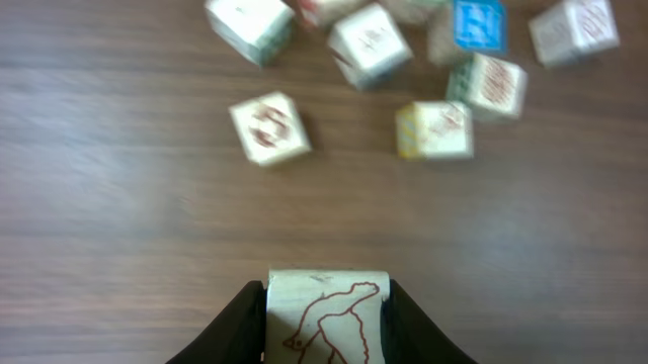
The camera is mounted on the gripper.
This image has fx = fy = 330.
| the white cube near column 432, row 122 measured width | 4 centimeters. |
